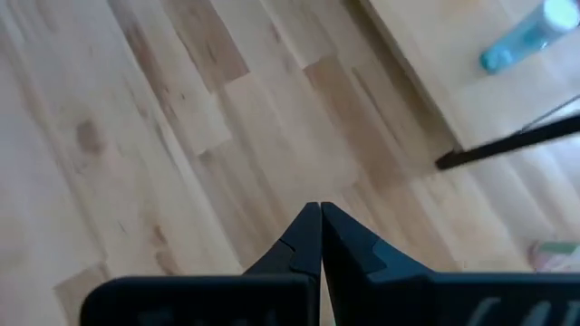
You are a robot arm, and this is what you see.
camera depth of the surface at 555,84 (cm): 26
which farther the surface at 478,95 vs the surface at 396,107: surface at 396,107
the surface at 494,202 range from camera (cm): 28
